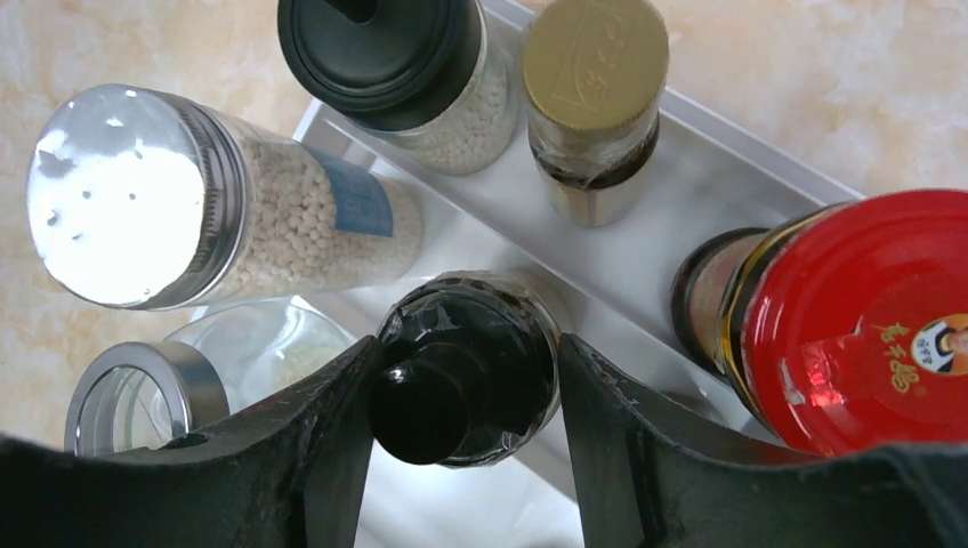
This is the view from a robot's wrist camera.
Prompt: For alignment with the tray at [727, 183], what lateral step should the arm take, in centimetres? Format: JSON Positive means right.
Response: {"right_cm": 11.6}

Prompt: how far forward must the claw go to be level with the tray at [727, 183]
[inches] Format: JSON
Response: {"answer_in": 3.9}

